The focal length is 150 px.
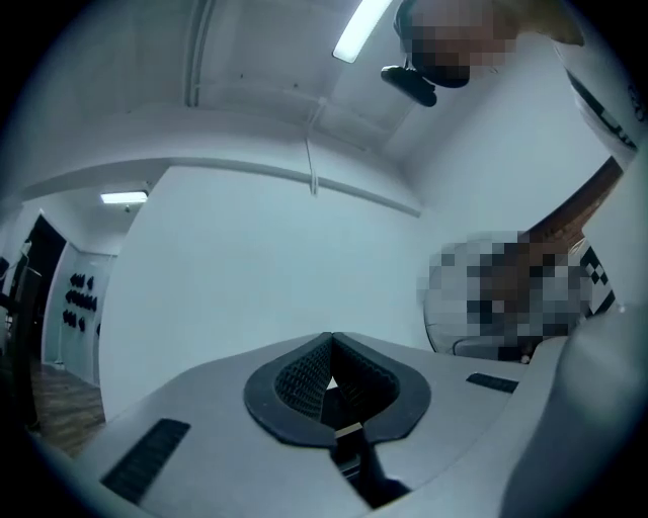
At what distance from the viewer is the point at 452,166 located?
4.004 ft

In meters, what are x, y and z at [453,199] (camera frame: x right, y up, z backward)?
(1.292, 0.590, -1.260)

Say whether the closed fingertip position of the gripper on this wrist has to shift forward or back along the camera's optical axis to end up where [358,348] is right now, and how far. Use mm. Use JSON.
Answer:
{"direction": "back", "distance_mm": 28}

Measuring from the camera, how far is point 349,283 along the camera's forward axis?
77.5 cm

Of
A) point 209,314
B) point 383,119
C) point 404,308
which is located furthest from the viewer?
point 383,119

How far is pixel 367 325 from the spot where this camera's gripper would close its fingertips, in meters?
0.687

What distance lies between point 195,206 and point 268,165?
52.2cm

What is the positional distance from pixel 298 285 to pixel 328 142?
1565mm

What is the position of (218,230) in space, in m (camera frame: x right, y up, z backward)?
(-0.514, 0.126, -0.624)

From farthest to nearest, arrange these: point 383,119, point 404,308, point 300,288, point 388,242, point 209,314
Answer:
point 383,119 > point 388,242 > point 404,308 > point 300,288 > point 209,314

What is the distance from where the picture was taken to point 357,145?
1.624 meters

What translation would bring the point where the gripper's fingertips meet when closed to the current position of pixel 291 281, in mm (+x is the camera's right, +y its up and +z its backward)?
(-170, -57, -551)

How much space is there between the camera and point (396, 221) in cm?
124.9

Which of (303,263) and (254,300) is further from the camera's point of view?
(303,263)

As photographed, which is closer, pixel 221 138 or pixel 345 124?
pixel 221 138

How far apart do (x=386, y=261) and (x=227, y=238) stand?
91.4cm

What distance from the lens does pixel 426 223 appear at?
151.9cm

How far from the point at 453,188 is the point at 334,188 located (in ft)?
4.184

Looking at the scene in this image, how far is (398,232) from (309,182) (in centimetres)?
79.7

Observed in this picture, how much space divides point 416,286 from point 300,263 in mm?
817

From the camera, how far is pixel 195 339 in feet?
1.342

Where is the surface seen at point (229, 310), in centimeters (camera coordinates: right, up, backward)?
(-37.6, -20.4, -50.9)

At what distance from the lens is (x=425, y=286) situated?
1.020m

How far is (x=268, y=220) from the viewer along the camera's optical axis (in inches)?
29.79

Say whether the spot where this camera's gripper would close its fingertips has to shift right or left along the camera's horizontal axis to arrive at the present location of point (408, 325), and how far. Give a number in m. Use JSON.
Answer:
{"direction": "right", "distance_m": 0.471}

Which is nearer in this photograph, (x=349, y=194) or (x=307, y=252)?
(x=307, y=252)

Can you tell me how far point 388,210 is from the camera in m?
1.272
